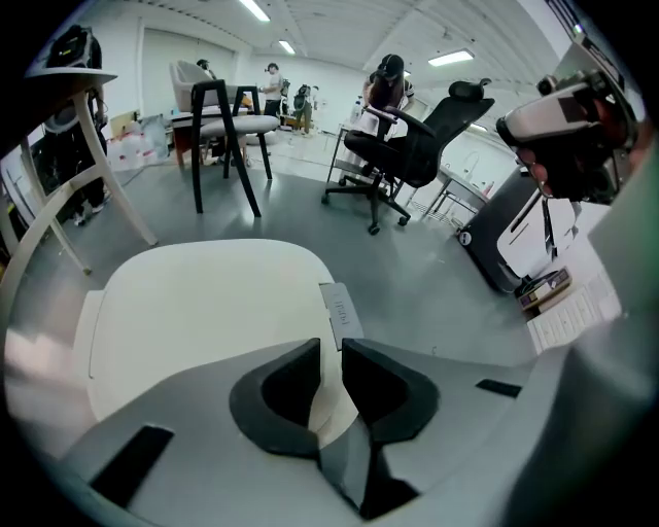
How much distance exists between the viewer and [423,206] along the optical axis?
181.3 centimetres

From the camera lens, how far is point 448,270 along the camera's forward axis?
36.98 inches

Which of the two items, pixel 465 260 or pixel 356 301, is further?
pixel 465 260

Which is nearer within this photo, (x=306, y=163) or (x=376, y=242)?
(x=376, y=242)

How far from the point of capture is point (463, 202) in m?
1.31

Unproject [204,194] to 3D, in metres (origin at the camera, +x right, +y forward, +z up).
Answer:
(-0.826, 0.800, 0.455)

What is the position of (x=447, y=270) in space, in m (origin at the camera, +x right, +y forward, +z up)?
(0.803, 0.934, -0.045)

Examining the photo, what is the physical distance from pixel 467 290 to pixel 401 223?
0.69 meters

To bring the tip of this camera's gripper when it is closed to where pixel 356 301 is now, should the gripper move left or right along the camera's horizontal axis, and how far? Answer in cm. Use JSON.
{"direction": "right", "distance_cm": 9.6}

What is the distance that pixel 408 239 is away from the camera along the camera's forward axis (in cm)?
102.2

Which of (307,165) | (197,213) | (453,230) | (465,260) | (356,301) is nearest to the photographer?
(356,301)

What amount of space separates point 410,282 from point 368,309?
0.32m

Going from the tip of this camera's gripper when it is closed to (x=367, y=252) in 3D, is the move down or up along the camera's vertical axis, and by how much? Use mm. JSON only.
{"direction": "up", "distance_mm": 112}

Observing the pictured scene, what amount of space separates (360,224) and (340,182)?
0.56 m

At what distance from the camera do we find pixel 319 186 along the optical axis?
1161 mm

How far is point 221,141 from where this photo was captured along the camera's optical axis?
1079 millimetres

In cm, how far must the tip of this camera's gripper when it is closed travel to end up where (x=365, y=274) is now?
62.9

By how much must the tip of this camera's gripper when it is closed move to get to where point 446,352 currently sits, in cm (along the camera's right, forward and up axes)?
(51.7, 45.0, -35.4)

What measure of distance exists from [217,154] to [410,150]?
1.67m

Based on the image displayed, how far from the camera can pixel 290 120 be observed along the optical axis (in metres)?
4.07

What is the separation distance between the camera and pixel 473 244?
118.1cm

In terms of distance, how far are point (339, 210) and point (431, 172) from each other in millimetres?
607

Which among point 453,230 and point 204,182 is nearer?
point 204,182

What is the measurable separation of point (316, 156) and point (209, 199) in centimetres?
253.8

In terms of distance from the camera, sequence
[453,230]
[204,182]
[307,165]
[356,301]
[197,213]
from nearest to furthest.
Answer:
[356,301]
[197,213]
[204,182]
[453,230]
[307,165]

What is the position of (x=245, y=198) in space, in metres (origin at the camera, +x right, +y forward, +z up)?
(-0.534, 0.859, 0.410)

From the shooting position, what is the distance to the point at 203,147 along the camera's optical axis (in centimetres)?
100.6
